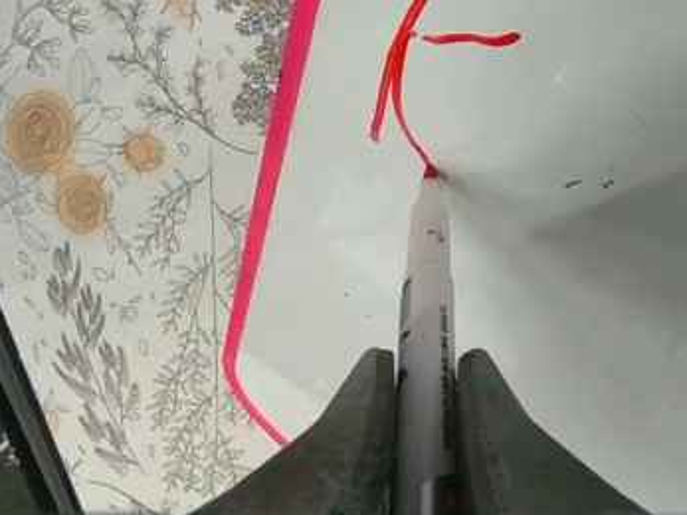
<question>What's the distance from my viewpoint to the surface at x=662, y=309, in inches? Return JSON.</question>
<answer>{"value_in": 6.4}</answer>
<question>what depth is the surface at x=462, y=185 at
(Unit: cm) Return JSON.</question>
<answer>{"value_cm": 18.9}</answer>
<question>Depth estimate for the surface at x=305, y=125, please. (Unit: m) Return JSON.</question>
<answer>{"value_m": 0.221}</answer>
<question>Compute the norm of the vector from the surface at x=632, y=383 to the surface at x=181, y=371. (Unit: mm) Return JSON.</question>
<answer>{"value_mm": 255}</answer>
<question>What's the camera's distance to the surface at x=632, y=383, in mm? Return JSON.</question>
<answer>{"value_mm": 178}</answer>
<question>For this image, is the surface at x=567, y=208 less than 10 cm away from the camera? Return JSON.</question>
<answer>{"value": false}</answer>
